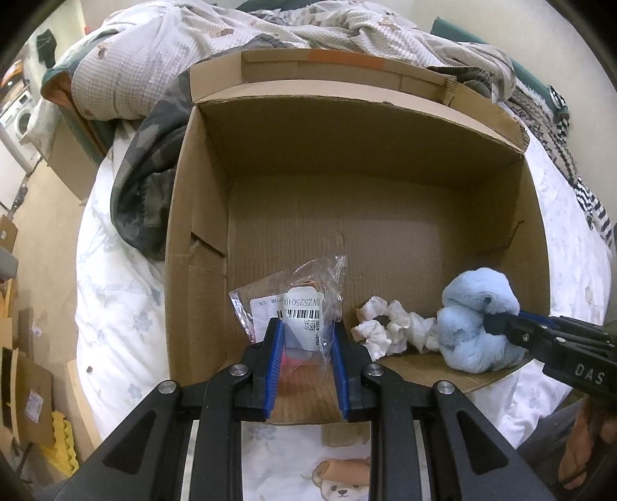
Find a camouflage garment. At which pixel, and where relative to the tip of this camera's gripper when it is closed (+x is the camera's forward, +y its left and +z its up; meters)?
[143,193], offset (0.066, 0.168, 0.106)

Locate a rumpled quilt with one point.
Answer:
[154, 58]

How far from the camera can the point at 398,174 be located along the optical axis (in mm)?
215

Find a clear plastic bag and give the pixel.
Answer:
[305,293]

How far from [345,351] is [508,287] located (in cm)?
13.2

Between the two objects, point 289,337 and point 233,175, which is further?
point 233,175

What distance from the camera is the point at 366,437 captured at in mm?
163

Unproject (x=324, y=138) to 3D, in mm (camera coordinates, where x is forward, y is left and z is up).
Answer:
(163, -14, 94)

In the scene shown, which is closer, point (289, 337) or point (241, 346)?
point (289, 337)

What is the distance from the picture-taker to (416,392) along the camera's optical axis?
0.06m

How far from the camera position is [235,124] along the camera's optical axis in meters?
0.14

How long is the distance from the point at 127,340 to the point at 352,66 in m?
0.41

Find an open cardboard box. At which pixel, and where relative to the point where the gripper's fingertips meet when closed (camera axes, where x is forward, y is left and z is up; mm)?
[347, 185], offset (93, -41, 110)

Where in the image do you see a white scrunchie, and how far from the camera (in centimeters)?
[390, 328], 18.3 centimeters

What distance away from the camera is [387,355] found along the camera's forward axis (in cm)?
19.2

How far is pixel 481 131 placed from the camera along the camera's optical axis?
0.13 m

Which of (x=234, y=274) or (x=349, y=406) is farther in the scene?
(x=234, y=274)

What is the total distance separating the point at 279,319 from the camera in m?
0.11

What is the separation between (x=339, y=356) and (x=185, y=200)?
4.43 inches

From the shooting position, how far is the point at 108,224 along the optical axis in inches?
8.76

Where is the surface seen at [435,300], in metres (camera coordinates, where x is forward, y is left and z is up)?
(0.210, -0.129, -0.039)

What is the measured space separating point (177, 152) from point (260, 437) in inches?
11.11
